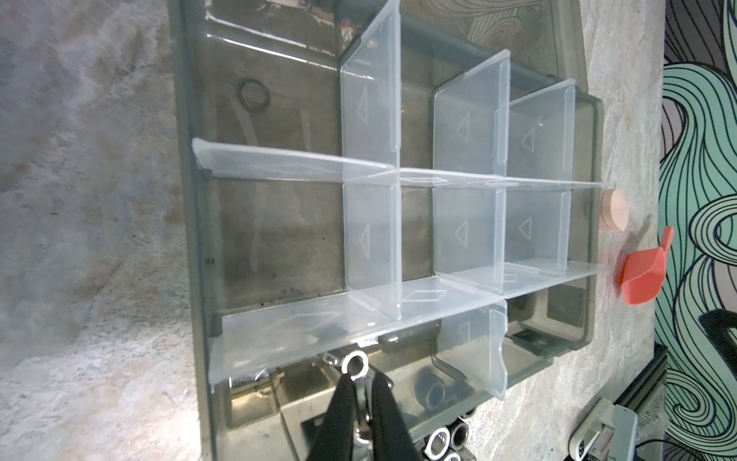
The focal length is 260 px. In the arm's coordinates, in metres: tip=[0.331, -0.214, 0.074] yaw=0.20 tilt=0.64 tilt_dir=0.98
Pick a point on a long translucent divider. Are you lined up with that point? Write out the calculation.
Long translucent divider: pixel (303, 338)
Spot straight below the gripper: (361, 386)
Gap right in the picture ≈ -0.016 m
Gap up in the picture ≈ 0.013 m
Picture right, in the arm's axes = (cos(yaw), sin(yaw)) = (cos(0.20), sin(0.20)) = (0.980, 0.199)
Picture up, in the arm's axes = (-sin(yaw), cos(yaw)) = (-0.199, 0.980)
Move = gap right * picture right + gap up * picture up = -0.016 * (0.980, 0.199) + 0.013 * (-0.199, 0.980) = (-0.018, 0.010) m
Target = tip + move = (0.331, -0.214) + (-0.018, 0.010) = (0.313, -0.204) m
Length of the move = sqrt((-0.018)^2 + 0.010^2) = 0.021 m
Lined up (within 0.02 m)? 0.021 >= 0.02, so no
